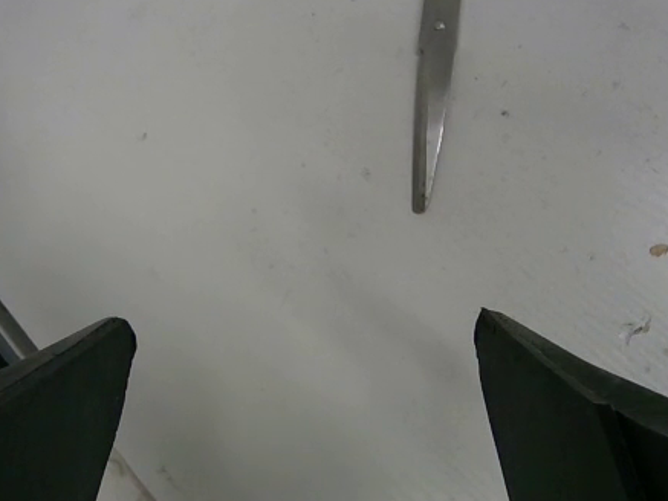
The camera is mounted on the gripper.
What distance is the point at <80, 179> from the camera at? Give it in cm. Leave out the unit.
29.6
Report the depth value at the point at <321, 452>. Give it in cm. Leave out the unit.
23.5
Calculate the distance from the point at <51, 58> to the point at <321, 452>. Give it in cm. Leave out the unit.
24.3
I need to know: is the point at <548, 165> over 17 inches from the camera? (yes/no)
No.
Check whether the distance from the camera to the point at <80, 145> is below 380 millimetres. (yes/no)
Yes.
